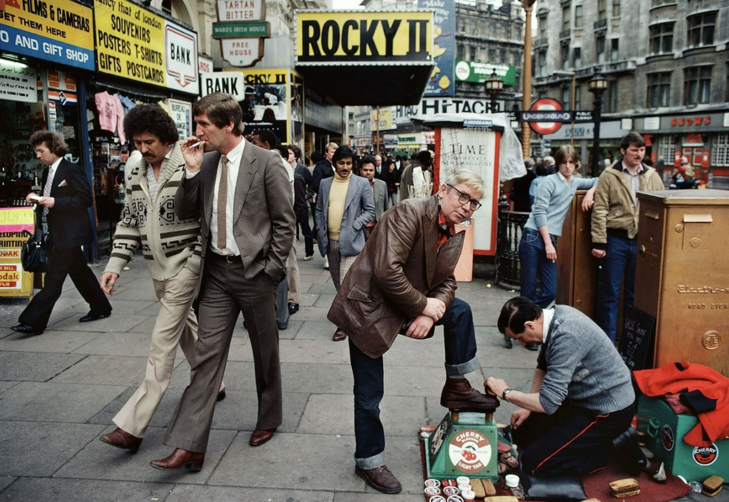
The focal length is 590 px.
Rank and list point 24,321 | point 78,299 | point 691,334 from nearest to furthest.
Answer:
point 691,334, point 24,321, point 78,299

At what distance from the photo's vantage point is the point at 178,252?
366 centimetres

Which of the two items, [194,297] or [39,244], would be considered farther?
[39,244]

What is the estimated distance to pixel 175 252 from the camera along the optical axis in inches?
143

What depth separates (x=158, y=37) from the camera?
10.9 m

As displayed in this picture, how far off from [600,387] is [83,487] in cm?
284

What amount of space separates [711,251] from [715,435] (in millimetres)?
1236

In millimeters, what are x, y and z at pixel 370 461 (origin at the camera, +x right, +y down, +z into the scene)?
(34, 1150, 3242)

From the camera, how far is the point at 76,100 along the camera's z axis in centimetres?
907

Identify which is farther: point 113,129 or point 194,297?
point 113,129

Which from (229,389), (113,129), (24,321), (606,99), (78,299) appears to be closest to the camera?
(229,389)

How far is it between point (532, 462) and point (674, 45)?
48.3 meters

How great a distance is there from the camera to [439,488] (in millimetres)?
3219

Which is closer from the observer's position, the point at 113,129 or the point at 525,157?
the point at 113,129

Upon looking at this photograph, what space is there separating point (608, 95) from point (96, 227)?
48.8 metres

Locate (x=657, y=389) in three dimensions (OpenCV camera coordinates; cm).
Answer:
(173, 82, 351)

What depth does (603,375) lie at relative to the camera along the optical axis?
3.21 meters

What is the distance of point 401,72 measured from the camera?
46.7 feet

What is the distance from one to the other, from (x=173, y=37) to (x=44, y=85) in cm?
357

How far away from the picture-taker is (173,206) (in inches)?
143

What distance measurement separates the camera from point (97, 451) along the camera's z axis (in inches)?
141

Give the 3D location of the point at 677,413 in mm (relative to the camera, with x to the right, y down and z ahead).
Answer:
(1726, 894, 3277)

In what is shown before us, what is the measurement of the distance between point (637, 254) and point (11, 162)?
830cm
